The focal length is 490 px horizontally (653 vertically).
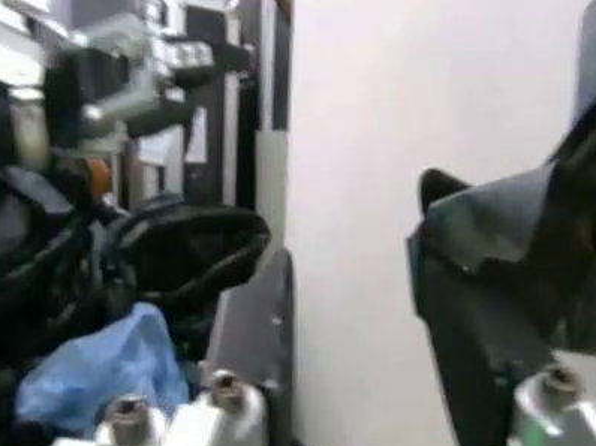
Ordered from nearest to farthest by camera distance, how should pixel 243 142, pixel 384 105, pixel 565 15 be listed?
pixel 565 15
pixel 384 105
pixel 243 142

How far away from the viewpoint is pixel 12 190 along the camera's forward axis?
2.848ft

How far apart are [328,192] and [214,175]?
0.590 m

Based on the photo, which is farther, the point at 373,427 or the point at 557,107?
the point at 373,427

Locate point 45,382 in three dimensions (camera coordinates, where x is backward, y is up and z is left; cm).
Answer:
(-74.1, -18.6, 39.2)

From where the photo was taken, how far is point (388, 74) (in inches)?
27.35

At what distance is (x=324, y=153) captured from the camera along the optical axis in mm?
823

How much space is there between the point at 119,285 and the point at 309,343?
1.179 ft

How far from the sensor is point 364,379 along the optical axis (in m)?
0.731

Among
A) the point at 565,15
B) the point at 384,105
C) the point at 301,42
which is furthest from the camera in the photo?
the point at 301,42

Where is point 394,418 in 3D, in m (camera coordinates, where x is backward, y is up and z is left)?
(-0.676, -0.209, -0.137)

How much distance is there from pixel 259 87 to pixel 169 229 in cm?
52.3

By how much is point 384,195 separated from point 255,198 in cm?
68.7

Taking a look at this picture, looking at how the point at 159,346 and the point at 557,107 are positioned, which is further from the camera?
the point at 159,346

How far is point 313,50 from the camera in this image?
849 mm

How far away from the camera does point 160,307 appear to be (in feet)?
3.041

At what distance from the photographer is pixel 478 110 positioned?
1.862 feet

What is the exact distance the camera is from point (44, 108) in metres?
0.305

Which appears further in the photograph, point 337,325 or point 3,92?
point 337,325

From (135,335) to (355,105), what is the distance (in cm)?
44.9

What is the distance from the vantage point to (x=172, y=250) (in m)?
1.004

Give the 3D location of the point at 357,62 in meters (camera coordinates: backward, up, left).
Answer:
(-0.752, 0.181, -0.089)

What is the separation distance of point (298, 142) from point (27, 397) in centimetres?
54.0
